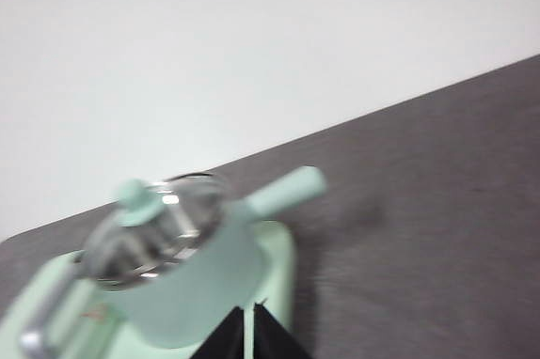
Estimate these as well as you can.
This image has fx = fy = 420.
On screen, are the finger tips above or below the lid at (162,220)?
below

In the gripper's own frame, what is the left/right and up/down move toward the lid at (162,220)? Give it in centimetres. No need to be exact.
8 centimetres left and 7 centimetres down

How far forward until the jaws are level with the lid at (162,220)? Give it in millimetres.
approximately 256 millimetres

